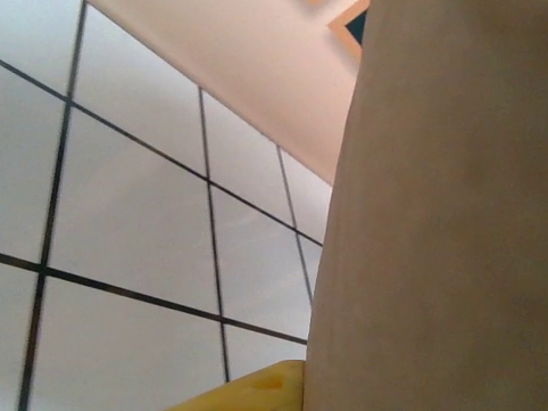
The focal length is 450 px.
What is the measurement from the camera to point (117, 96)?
10.88 inches

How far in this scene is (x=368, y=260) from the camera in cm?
5.7

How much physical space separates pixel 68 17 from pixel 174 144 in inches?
3.74

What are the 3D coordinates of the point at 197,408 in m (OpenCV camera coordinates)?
(-0.012, 0.032, 0.070)

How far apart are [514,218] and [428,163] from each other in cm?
1.2

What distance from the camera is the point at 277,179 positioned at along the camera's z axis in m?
0.400

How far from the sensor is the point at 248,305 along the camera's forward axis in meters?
0.275

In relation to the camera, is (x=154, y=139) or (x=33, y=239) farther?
(x=154, y=139)

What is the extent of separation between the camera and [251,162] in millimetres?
375

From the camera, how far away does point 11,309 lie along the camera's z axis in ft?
0.544

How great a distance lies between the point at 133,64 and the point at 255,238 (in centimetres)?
14.3

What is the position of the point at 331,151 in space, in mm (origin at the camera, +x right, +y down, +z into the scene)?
(64, -59, 499)

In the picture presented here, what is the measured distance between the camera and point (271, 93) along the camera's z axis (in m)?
0.425

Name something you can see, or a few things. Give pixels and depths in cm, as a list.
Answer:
- cardboard panel [483, 225]: 4.5 cm

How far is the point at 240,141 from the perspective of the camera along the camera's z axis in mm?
376

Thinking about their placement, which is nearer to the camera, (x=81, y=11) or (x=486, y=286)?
(x=486, y=286)

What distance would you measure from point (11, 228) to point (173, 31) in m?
0.230

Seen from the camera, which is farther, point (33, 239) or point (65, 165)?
point (65, 165)
